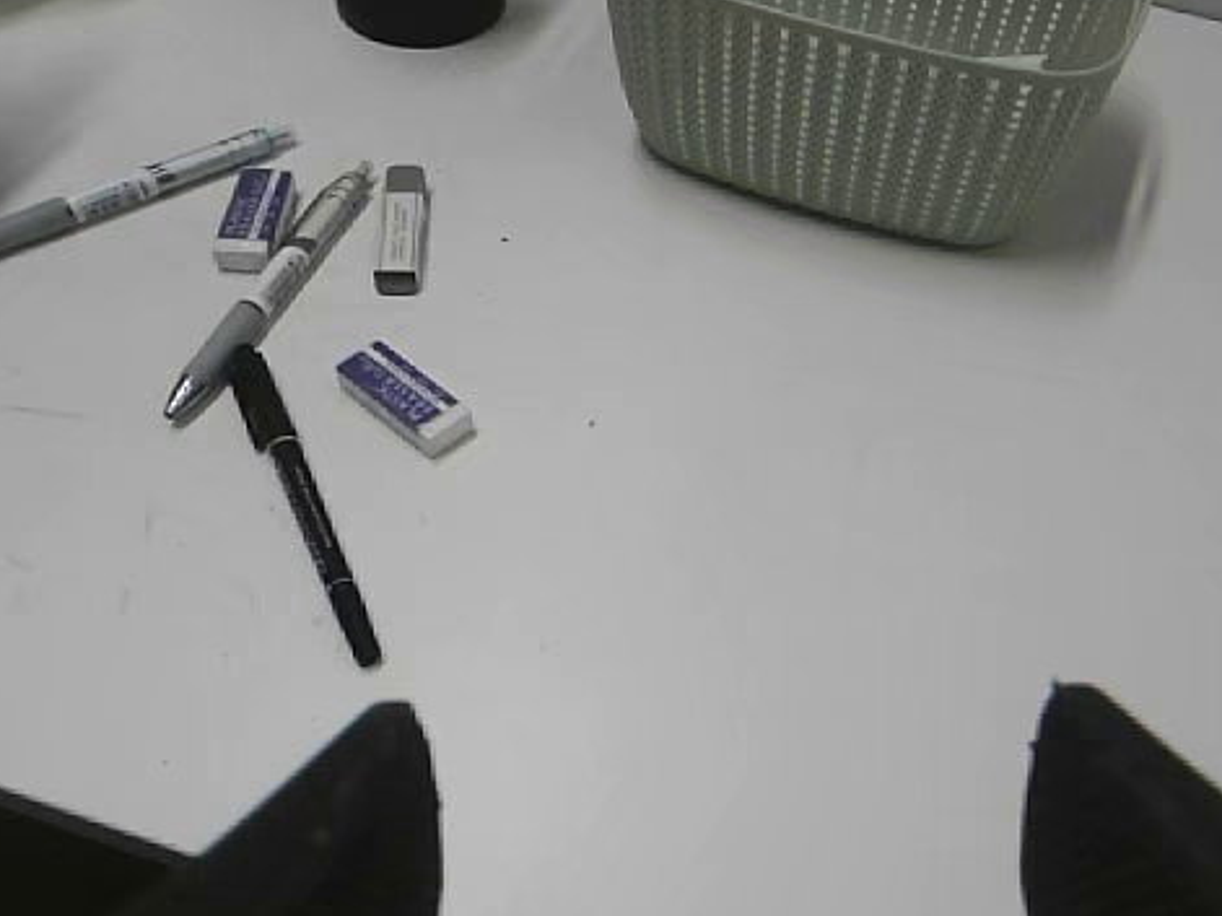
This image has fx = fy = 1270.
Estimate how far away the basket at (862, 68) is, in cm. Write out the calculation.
Physical size ≈ 18.5 cm
Opposite edges: (629, 99), (1106, 99)
Size in the image = 1106 − 629 = 477 px
Depth = focal length × physical size / size in the image = 1270 × 18.5 / 477 = 49.3 cm
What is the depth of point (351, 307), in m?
0.467
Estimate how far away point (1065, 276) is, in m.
0.508
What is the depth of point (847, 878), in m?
0.346
